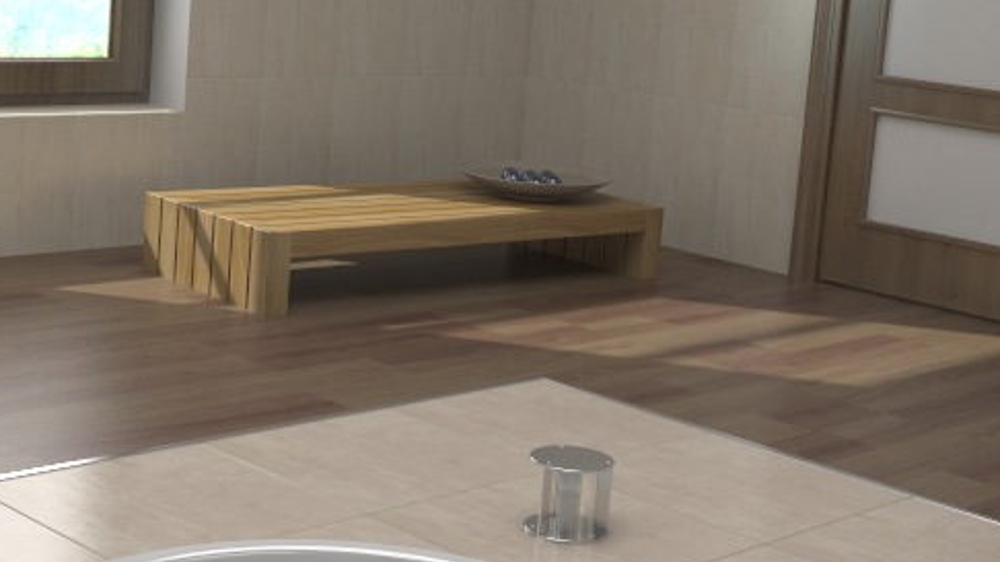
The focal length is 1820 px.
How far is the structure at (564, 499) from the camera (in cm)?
322.8
